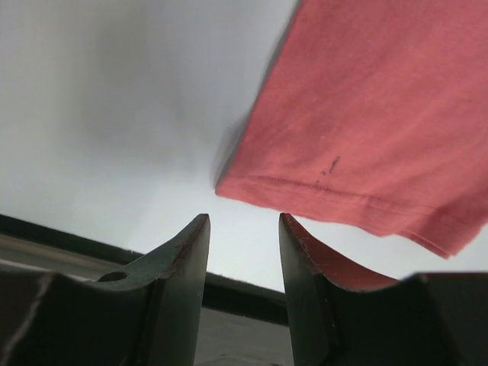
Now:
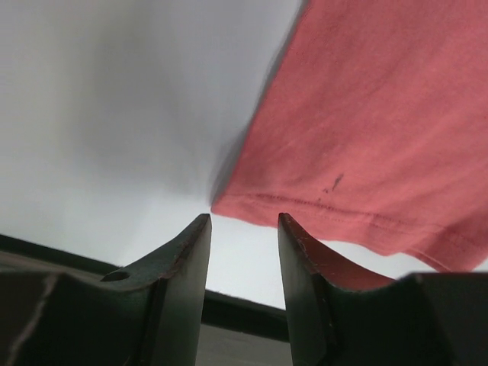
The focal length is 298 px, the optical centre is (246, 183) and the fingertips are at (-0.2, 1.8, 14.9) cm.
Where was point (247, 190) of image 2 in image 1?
[250, 173]
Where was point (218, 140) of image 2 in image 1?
[220, 125]
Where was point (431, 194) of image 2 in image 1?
[423, 175]
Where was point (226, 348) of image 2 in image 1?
[228, 333]
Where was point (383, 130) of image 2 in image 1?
[377, 113]
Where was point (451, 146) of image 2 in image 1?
[440, 129]
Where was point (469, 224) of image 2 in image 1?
[458, 205]
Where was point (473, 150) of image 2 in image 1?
[460, 133]
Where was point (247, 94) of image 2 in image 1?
[249, 80]
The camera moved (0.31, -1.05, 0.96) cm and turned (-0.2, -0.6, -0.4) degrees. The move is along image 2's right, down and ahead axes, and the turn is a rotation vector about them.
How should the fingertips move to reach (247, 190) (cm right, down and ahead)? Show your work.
Same point in image 1: (250, 173)
Lens distortion: small
Corrected for the turn = (250, 173) rotated by (0.2, 0.6, 0.4) degrees = (253, 172)
Parallax in y = 172 - 190 = -18 px
Pixels from centre = 172 - 183 = -11 px
Depth = (focal length * move down - pixels from centre * move ahead) / parallax = (298 * (-1.05) - (-11) * 0.96) / (-18) = (-312.9 - (-10.56)) / (-18) = -302.34 / (-18) = 16.8 cm
Right of the camera = (x - centre x) * depth / focal length = (247 - 246) * 16.8 / 298 = 0.1 cm
Down from the camera = (y - centre y) * depth / focal length = (190 - 183) * 16.8 / 298 = 0.4 cm
From the fingertips = (right, down, depth) - fingertips = (0.1, 0.4, 16.8) - (-0.2, 1.8, 14.9) = (0.3, -1.4, 1.9) cm
If I closed now, would that point be between the fingertips? no
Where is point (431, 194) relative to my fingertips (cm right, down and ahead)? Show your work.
Same point in image 1: (423, 175)
Lens distortion: small
Corrected for the turn = (423, 175) rotated by (0.2, 0.6, 0.4) degrees = (427, 175)
Parallax in y = 175 - 194 = -19 px
Pixels from centre = 175 - 183 = -8 px
Depth = (focal length * move down - pixels from centre * move ahead) / parallax = (298 * (-1.05) - (-8) * 0.96) / (-19) = (-312.9 - (-7.68)) / (-19) = -305.22 / (-19) = 16.1 cm
Right of the camera ≈ 10.2 cm
Down from the camera ≈ 0.6 cm
From the fingertips = (right, down, depth) - fingertips = (10.2, 0.6, 16.1) - (-0.2, 1.8, 14.9) = (10.4, -1.2, 1.2) cm
If I closed now, would that point be between the fingertips? no
